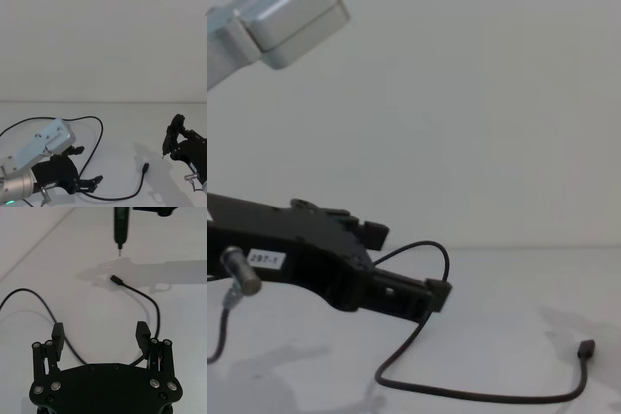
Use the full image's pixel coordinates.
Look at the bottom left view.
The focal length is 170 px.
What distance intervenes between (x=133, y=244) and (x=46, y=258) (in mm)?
261

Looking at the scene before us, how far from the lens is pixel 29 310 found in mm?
381

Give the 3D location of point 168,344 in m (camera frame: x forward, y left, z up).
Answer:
(0.148, -0.055, -0.029)

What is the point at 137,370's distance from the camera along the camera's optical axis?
4.43 inches

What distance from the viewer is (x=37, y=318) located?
1.183ft

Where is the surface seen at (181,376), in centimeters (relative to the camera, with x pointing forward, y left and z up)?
(25.4, -11.5, -9.7)

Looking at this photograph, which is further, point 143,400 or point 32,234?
point 32,234

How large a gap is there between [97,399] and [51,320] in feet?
0.906

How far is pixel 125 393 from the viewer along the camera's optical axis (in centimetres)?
9.8

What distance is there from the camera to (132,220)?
0.603 meters

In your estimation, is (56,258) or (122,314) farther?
(56,258)

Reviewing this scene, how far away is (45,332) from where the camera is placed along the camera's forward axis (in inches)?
13.06

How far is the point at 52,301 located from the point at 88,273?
12.0 cm

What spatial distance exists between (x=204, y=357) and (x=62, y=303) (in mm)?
282

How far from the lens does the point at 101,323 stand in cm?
33.1

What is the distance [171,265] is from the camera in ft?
1.345

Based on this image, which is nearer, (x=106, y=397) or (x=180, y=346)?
(x=106, y=397)
